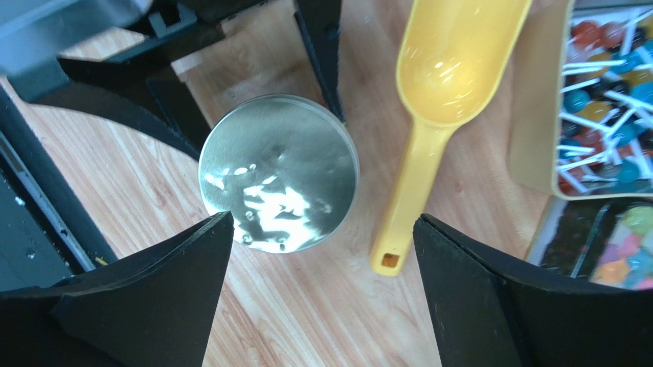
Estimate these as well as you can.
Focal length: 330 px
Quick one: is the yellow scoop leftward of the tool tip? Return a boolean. false
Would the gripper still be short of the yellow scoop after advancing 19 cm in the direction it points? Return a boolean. false
